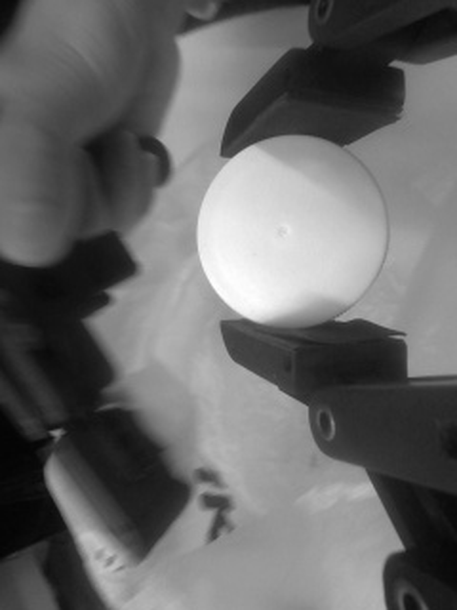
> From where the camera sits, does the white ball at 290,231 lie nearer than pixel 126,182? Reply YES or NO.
YES
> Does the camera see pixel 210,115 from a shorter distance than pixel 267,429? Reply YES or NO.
NO
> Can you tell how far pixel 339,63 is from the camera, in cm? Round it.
The depth is 7 cm.
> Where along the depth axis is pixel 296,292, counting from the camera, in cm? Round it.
Pixel 296,292 sits about 8 cm away.
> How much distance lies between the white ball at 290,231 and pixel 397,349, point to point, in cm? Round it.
Around 3 cm, point to point.
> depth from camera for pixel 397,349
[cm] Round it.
It's about 7 cm away.
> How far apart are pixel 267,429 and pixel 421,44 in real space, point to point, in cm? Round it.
About 25 cm apart.
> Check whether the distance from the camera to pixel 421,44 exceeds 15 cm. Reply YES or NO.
NO
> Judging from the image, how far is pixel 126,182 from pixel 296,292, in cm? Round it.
About 11 cm.
